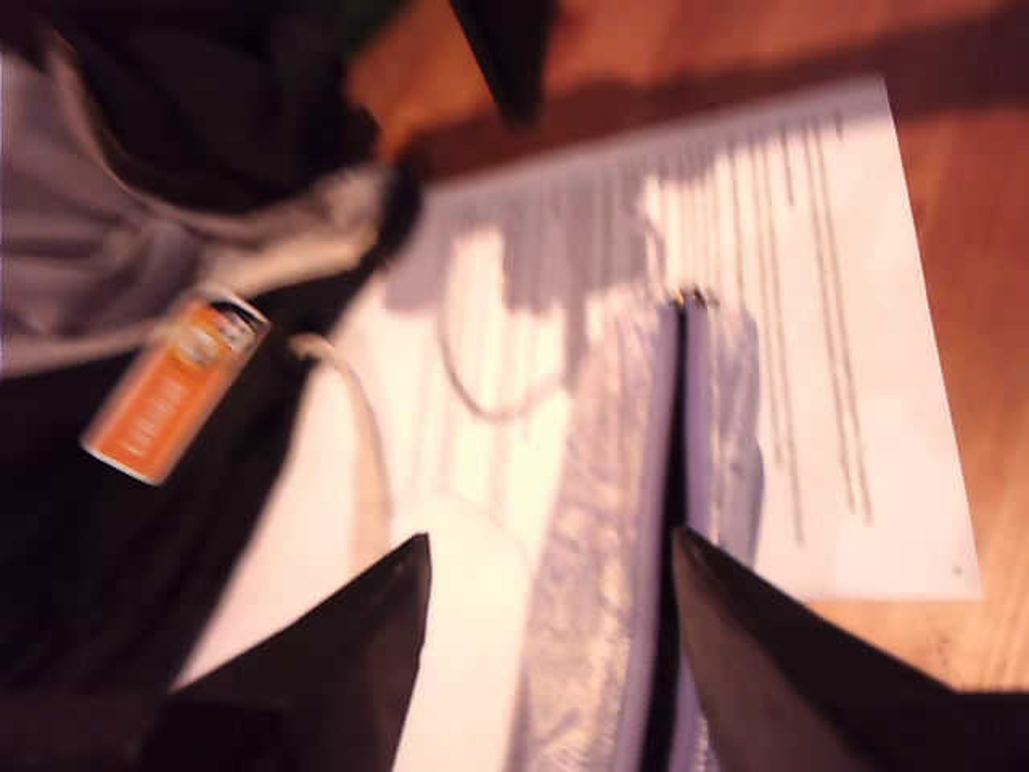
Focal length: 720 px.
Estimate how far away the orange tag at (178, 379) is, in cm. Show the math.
True span ≈ 10.2 cm
Endpoints: (116, 468), (237, 296)
Span in the image = √((237 − 116)² + (468 − 296)²) = 210 px
Depth = focal length × true span / span in the image = 720 × 10.2 / 210 = 35.0 cm
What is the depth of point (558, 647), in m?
0.255
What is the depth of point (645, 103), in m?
0.352
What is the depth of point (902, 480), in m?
0.237
